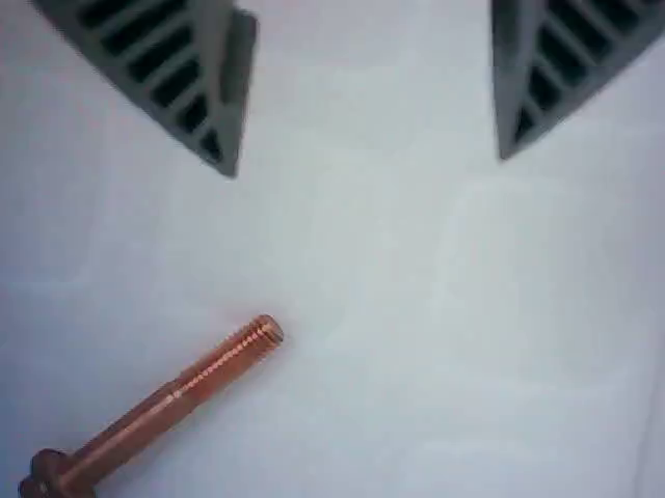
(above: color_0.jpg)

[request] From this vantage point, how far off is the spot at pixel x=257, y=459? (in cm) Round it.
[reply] Looks like 20 centimeters.
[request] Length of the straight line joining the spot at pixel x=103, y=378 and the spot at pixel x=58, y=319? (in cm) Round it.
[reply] I'd say 3 centimeters.
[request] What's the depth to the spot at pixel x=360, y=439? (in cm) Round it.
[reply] Somewhere near 20 centimeters.
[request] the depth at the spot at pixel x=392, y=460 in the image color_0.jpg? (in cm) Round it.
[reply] Approximately 20 centimeters.
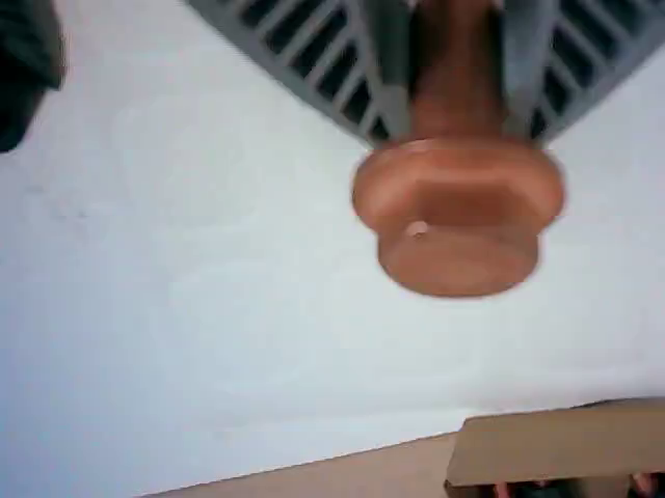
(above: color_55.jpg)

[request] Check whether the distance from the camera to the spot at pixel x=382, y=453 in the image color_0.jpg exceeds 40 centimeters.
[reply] no
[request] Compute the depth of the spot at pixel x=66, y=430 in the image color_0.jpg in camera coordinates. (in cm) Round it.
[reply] 20 centimeters or so.
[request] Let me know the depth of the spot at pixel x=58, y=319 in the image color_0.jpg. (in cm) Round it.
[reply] That's 21 centimeters.
